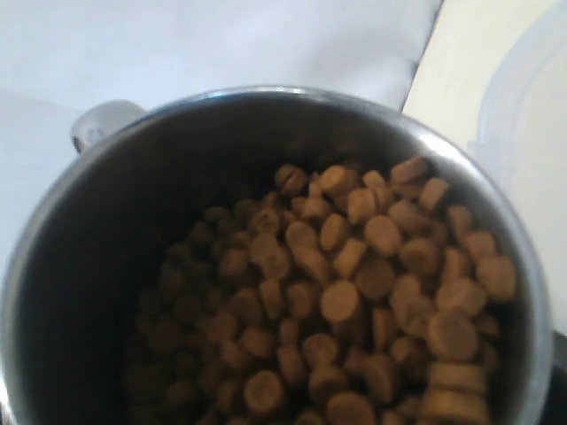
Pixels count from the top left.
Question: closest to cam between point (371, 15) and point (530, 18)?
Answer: point (530, 18)

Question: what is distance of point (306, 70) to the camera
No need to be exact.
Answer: approximately 362 millimeters

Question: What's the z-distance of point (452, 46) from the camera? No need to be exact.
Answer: approximately 370 millimeters

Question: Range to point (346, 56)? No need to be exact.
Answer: approximately 368 millimeters

